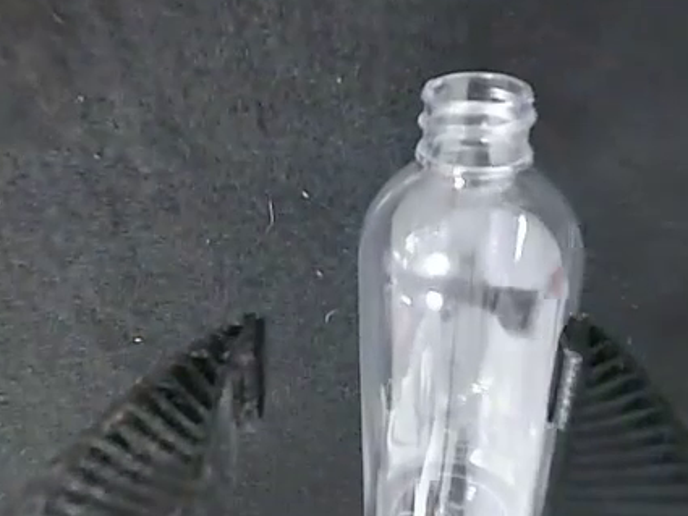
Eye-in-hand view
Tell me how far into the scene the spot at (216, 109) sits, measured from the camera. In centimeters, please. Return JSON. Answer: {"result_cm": 14.7}
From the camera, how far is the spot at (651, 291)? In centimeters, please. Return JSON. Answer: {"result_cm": 16.1}
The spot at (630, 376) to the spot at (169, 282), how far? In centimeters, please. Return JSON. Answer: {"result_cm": 10.3}
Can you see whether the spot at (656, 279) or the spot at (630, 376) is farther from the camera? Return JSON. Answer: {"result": "spot at (656, 279)"}
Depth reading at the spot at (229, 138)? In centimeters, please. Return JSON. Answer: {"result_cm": 15.0}
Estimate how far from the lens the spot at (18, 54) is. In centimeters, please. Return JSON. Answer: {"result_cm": 14.4}
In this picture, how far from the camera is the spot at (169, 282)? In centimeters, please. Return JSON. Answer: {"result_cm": 17.1}
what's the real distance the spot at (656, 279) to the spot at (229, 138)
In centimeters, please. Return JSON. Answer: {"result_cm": 9.5}
